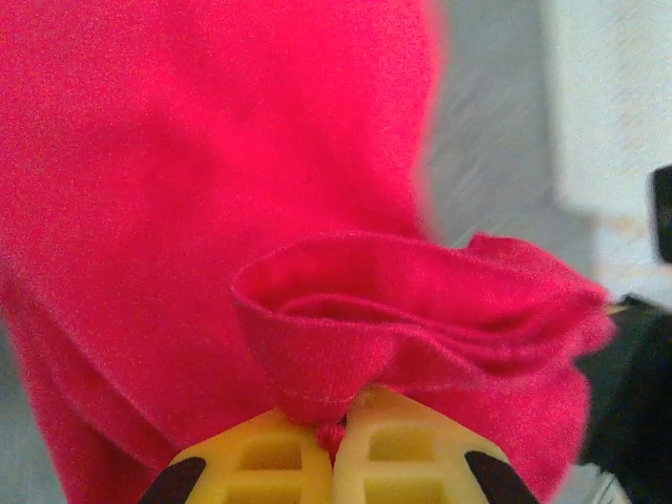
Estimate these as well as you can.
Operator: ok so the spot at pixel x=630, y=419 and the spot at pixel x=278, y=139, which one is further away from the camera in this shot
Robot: the spot at pixel x=278, y=139
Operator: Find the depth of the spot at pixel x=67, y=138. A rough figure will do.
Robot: 0.14 meters
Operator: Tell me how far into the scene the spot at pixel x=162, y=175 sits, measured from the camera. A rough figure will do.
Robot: 0.16 meters
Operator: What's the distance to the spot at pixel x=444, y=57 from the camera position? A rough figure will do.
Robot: 0.30 meters
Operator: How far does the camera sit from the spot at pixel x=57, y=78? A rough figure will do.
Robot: 0.13 meters
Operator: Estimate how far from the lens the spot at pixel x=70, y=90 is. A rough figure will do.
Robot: 0.14 meters
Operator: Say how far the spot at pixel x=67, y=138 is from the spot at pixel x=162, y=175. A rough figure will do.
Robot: 0.03 meters
